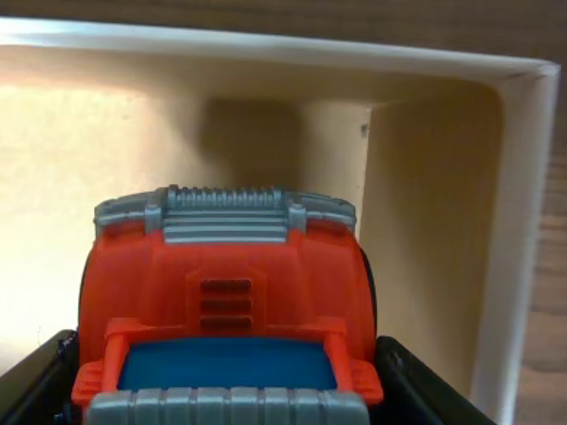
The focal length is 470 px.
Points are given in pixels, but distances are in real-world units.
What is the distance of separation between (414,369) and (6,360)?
17.6 cm

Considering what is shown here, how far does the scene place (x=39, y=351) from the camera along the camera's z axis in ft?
0.268

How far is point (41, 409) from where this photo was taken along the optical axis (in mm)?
76

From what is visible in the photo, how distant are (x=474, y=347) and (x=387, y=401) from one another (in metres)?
0.029

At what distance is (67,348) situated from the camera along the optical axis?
85mm

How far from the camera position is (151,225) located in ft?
0.278

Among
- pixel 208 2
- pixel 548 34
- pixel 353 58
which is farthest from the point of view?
pixel 548 34

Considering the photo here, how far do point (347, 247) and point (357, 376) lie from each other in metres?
0.022

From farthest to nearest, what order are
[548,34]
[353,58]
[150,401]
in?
[548,34] > [353,58] > [150,401]

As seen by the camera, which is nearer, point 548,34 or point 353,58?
point 353,58

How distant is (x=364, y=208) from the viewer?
0.644ft

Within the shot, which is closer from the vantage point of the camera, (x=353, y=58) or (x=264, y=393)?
(x=264, y=393)

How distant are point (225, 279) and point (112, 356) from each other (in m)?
0.023

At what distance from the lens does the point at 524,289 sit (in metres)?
0.102

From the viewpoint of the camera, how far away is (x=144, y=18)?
17.9cm

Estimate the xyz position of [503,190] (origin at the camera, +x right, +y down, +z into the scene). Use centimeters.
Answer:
(4.5, -0.5, 10.4)

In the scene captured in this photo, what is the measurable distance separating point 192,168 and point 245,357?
0.395ft

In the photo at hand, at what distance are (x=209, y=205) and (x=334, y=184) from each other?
0.367 feet

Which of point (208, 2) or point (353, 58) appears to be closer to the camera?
point (353, 58)

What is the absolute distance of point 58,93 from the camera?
175 millimetres

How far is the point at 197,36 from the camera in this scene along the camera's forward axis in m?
0.092

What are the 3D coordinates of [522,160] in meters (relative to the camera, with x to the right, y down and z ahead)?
(0.047, -0.010, 0.100)

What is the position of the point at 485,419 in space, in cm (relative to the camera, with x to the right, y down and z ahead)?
(2.7, 2.9, 6.9)
